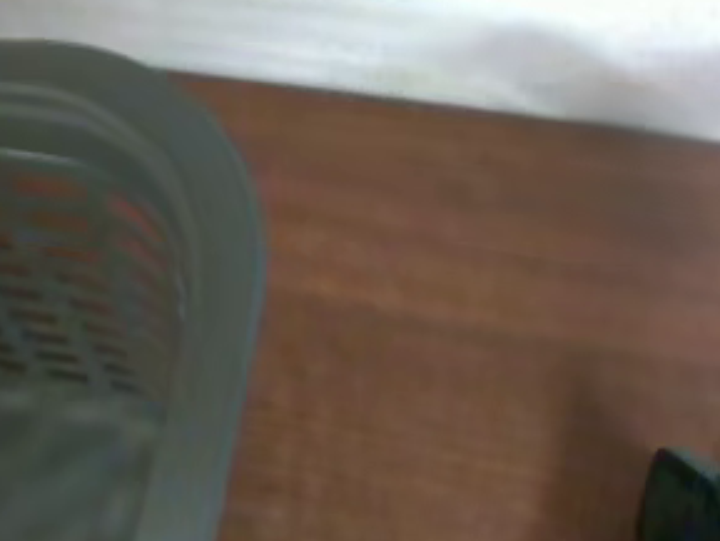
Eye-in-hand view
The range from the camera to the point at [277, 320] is 48.7 centimetres.
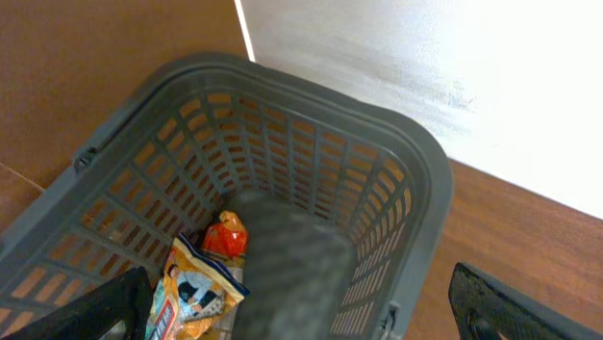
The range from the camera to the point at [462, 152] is 56.9 centimetres.
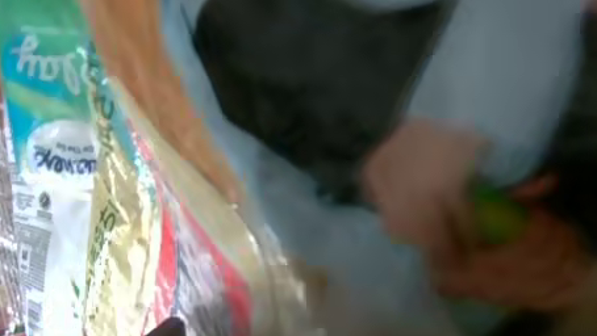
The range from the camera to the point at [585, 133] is 3.7 centimetres.
